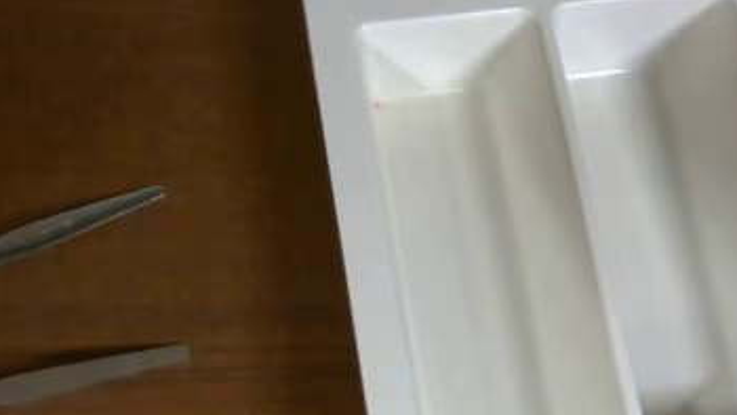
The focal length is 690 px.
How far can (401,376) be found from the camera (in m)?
0.233

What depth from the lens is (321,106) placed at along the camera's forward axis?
0.858 feet

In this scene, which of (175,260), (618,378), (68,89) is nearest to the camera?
(618,378)

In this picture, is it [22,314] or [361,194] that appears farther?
[22,314]

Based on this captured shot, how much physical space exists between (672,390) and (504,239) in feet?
0.315

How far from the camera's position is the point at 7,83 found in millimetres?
309

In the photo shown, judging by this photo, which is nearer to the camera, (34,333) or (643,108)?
(34,333)

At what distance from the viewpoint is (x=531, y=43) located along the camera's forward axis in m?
0.285

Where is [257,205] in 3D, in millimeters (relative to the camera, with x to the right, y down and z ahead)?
(-48, 0, 299)

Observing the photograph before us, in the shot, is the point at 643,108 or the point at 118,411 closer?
the point at 118,411

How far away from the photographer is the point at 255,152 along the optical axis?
0.306 meters

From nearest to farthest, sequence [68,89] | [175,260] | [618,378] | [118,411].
1. [618,378]
2. [118,411]
3. [175,260]
4. [68,89]

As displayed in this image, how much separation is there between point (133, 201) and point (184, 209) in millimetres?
22

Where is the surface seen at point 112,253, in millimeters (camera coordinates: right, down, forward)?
(-109, 20, 289)

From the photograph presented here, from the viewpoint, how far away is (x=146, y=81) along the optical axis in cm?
31.3

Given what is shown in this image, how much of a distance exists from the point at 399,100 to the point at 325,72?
57 mm

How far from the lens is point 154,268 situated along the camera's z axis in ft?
0.943

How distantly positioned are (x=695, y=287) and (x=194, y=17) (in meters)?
0.256

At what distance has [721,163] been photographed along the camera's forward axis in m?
0.294

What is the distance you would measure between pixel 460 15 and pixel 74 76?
172mm

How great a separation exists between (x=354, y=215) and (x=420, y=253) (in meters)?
0.056

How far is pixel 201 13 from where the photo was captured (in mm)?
325

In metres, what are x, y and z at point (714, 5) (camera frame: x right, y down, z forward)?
(0.143, -0.083, 0.291)
